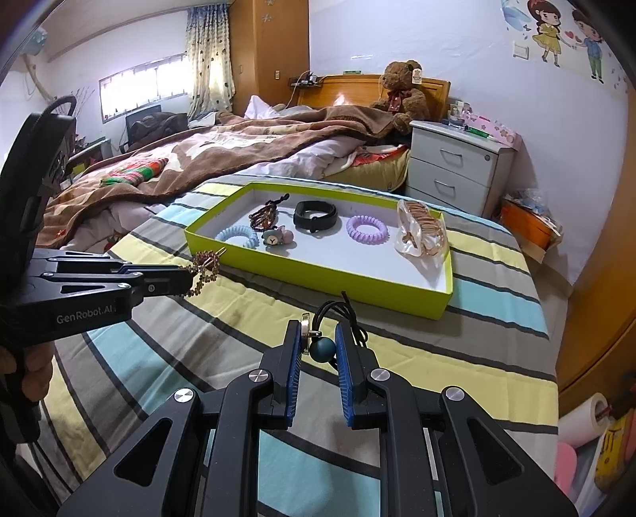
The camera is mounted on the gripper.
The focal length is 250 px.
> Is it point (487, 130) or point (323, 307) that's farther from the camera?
Point (487, 130)
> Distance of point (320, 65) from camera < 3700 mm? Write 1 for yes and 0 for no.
1
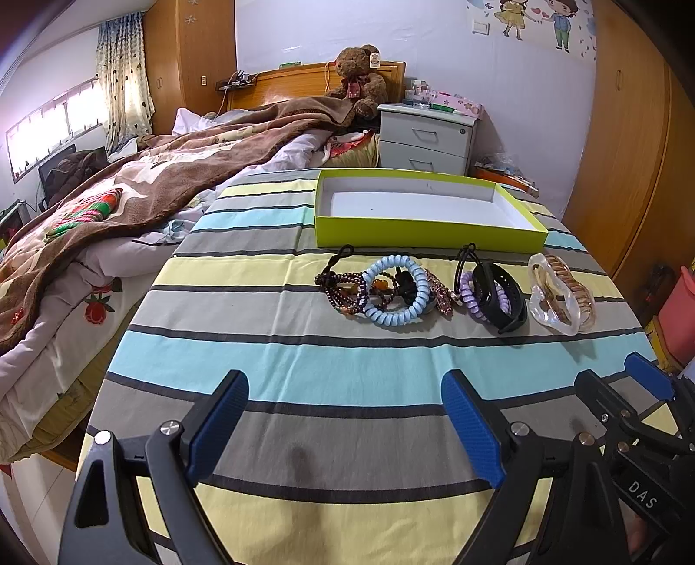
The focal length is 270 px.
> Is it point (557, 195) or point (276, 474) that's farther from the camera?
Point (557, 195)
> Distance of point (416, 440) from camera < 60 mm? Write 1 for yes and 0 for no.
0
